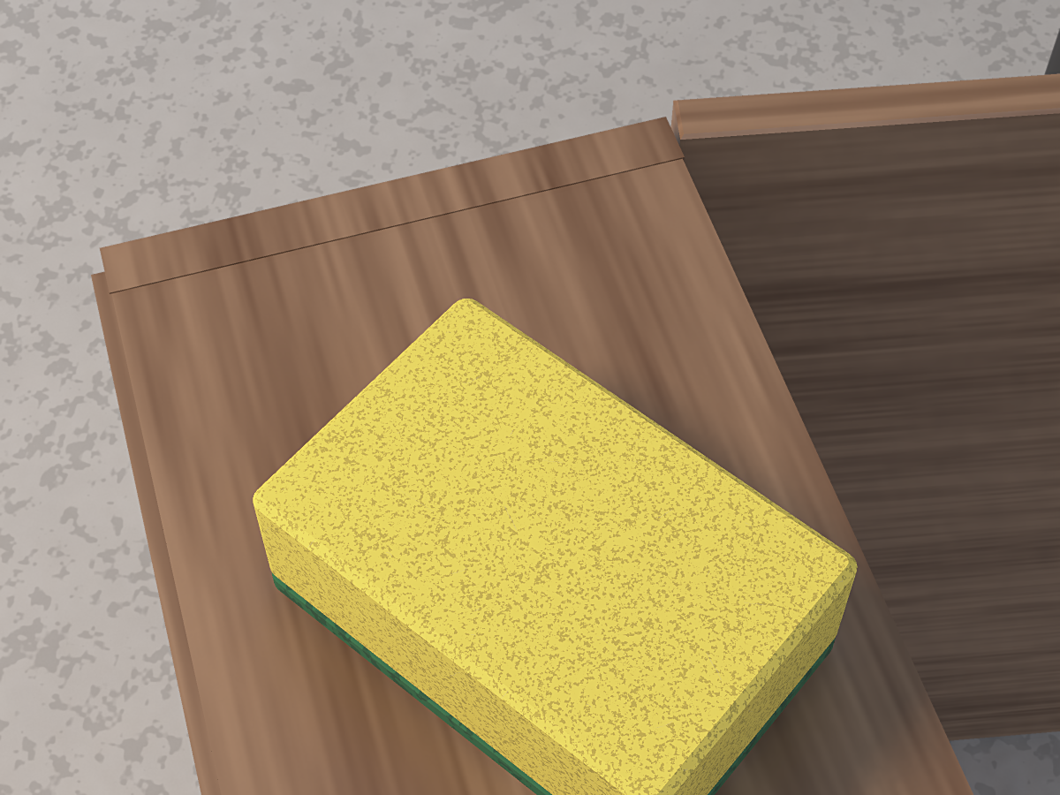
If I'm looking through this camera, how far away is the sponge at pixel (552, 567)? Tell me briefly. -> Maybe 364 millimeters.
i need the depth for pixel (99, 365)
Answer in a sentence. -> Its depth is about 975 millimeters.
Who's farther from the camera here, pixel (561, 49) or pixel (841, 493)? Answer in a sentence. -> I think pixel (561, 49).
